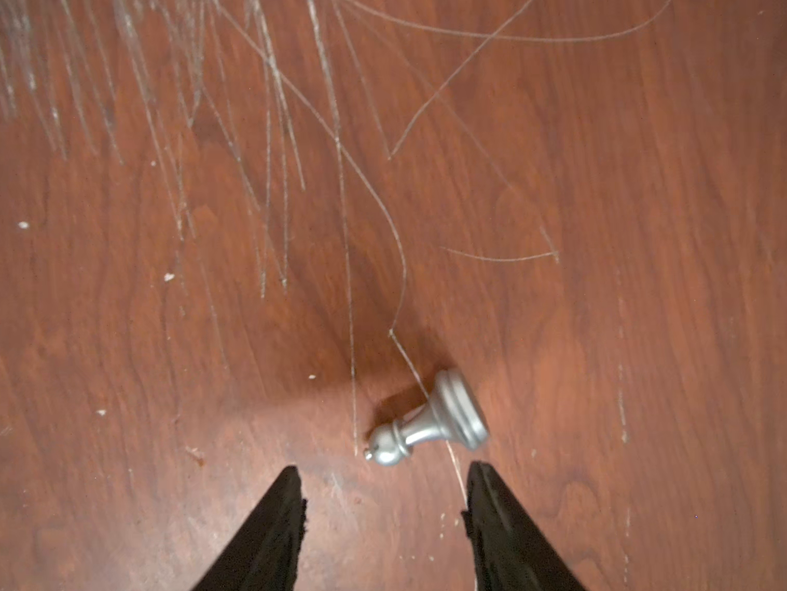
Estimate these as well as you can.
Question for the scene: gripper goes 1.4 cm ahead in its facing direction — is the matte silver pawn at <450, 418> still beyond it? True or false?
True.

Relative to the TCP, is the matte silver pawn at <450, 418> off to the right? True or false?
True.

